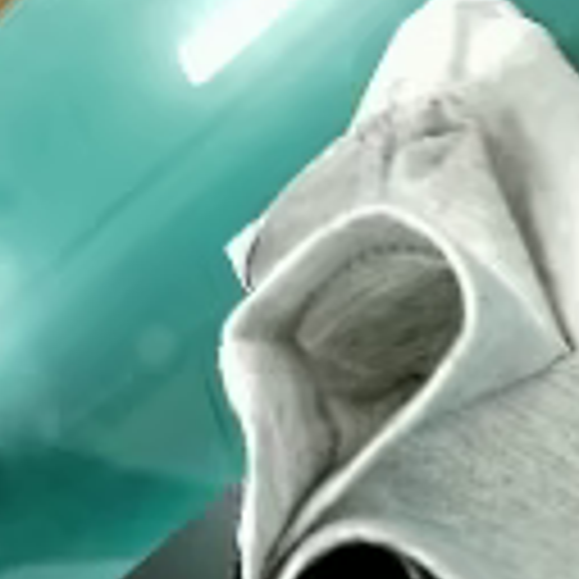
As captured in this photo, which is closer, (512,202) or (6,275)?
(512,202)

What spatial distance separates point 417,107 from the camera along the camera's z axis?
0.415 meters

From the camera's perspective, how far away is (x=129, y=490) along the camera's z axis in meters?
0.489

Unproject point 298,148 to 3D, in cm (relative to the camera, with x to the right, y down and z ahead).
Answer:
(0.4, -6.5, 48.5)

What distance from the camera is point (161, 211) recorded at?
526 mm

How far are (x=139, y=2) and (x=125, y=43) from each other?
2.4cm

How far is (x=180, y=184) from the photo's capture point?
52.4 centimetres

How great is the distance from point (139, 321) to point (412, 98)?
0.179 meters

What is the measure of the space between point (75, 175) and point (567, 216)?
0.297 m

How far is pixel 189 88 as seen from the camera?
538 millimetres

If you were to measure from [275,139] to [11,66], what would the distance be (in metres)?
0.226

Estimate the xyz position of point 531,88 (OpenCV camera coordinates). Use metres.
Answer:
(0.089, -0.074, 0.401)

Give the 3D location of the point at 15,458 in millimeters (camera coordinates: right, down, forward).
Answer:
(-145, 89, 540)

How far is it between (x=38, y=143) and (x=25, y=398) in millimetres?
152

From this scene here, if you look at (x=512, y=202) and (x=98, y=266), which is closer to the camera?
(x=512, y=202)

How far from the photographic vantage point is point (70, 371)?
0.534 metres

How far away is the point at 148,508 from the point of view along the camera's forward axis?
479 millimetres

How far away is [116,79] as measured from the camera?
57.4 centimetres

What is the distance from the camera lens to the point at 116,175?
0.554 meters

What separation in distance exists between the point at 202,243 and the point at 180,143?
0.198 ft
